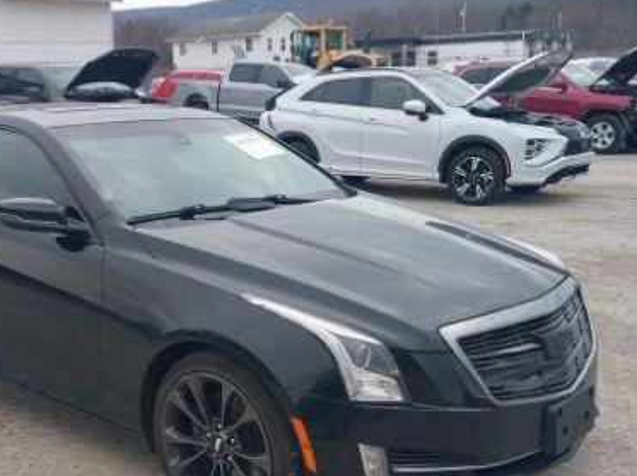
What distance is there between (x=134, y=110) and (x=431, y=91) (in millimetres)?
7246

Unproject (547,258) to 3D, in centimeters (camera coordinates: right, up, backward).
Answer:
(104, -10, -401)

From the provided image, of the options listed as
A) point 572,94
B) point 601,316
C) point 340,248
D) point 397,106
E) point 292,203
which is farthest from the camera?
point 572,94

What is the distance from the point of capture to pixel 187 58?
78.1 meters

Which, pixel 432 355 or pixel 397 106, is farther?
pixel 397 106

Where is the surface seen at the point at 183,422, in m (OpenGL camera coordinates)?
(-0.54, -0.74, -3.34)

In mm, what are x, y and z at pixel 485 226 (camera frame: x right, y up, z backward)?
(1825, 123, -9605)

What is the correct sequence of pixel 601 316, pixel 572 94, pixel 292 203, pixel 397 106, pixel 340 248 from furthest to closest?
pixel 572 94 > pixel 397 106 > pixel 601 316 > pixel 292 203 > pixel 340 248

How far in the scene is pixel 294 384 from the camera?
9.68 ft

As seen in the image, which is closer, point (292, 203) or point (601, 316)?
point (292, 203)

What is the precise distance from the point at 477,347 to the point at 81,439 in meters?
2.07

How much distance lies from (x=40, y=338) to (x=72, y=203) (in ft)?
2.07

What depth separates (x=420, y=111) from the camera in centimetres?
1103

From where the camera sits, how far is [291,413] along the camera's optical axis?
297 cm

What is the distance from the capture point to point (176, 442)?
334 cm

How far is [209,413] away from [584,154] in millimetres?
9252

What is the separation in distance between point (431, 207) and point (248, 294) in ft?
26.2

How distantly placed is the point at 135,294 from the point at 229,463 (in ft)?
2.54

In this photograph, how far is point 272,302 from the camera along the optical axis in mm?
3103

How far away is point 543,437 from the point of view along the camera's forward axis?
3.19 m

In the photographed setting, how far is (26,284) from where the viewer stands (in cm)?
376

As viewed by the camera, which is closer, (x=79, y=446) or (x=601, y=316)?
(x=79, y=446)

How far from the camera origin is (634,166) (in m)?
14.8
